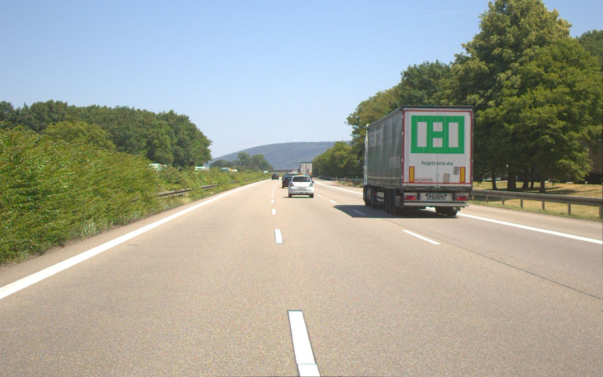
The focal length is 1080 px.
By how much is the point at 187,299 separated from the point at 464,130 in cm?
2557

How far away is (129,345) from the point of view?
379 inches

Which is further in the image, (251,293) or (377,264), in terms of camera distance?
(377,264)

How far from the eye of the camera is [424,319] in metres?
11.4

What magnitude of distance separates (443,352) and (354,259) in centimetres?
1023

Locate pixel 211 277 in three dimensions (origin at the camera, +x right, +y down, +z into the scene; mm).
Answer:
(-1299, 1351, 15805)

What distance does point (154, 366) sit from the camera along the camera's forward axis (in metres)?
8.54

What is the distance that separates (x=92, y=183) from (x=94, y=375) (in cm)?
1682

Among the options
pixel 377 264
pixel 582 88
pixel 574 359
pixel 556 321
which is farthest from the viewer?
pixel 582 88

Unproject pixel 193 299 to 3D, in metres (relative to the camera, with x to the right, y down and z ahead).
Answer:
(-1.29, 1.39, 13.11)

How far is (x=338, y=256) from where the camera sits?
19910 mm

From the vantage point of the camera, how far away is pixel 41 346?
951cm

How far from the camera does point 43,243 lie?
1982 cm

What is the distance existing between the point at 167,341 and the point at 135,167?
2550cm

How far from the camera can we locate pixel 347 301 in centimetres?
1299

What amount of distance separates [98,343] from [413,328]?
3.17 m

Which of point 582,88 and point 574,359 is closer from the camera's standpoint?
point 574,359

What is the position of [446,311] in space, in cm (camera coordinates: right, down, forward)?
(167, 143, 1223)

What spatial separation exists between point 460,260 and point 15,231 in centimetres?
783

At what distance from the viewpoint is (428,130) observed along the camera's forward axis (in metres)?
37.3

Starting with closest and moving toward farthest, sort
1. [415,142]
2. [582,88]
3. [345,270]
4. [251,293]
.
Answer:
[251,293], [345,270], [415,142], [582,88]

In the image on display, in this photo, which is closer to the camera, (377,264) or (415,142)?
(377,264)

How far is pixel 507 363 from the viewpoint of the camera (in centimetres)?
874
